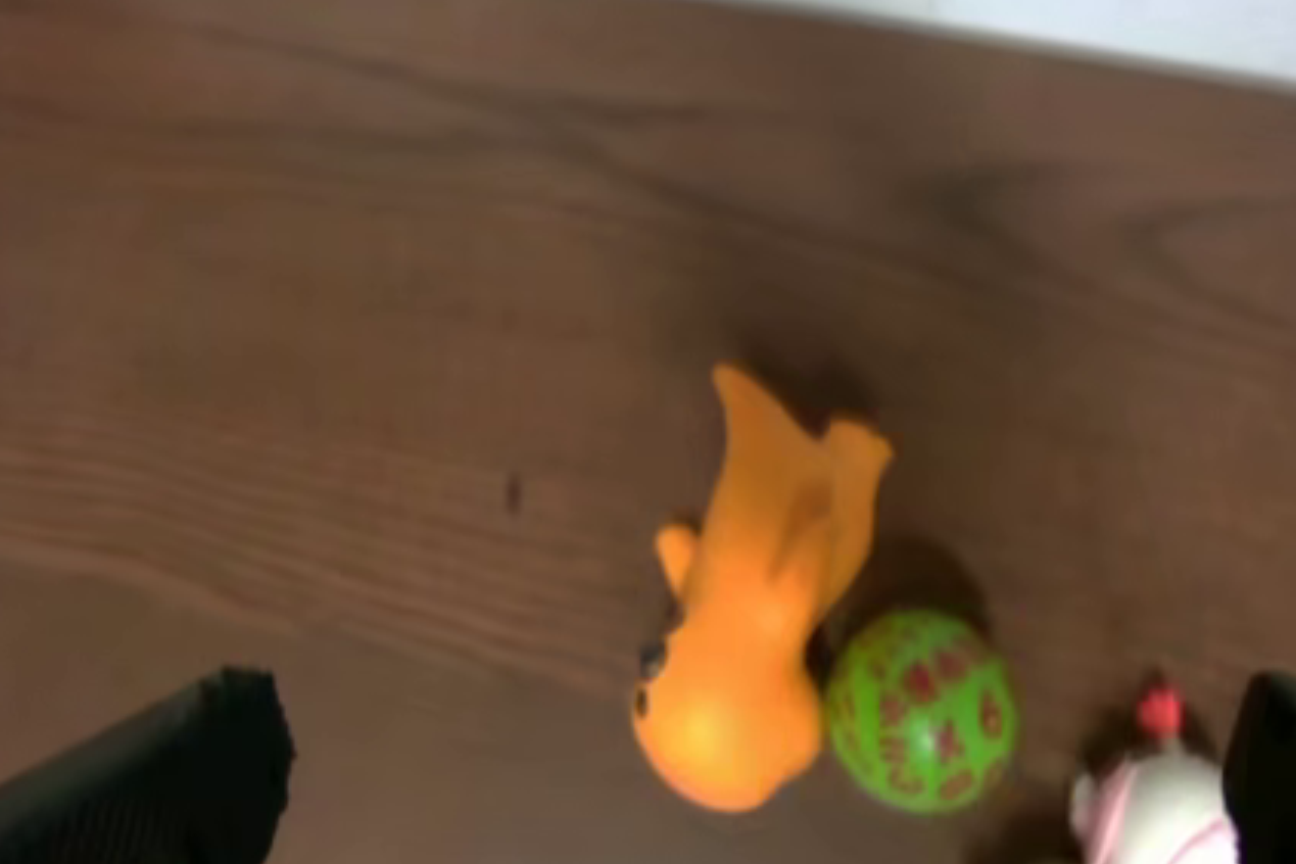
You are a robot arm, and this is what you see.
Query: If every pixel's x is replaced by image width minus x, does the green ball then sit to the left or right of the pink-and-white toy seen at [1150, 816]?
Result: Right
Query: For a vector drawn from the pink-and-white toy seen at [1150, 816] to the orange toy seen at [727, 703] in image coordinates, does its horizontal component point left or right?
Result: Left
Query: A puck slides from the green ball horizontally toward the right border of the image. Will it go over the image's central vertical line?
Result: No
